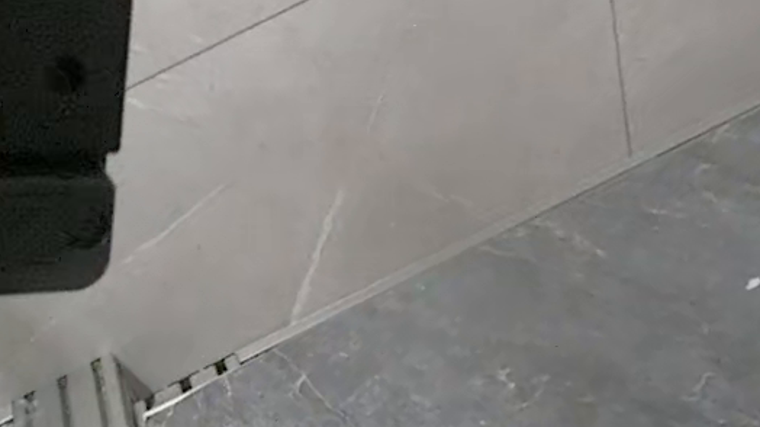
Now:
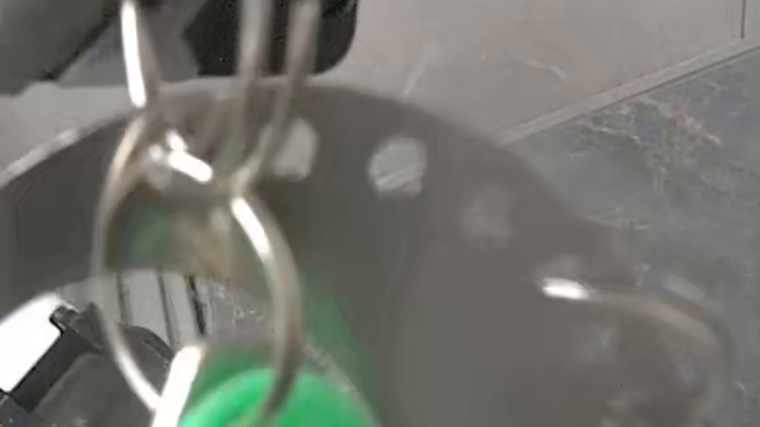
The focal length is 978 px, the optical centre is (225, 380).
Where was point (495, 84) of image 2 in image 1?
[406, 218]
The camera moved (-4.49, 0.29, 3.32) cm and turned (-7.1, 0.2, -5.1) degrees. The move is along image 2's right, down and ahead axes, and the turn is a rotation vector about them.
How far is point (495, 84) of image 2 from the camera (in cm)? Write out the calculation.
Match in image 1: (406, 218)
Lens distortion: small, but non-square pixels can throw off triangulation
Estimated depth ≈ 72.0 cm
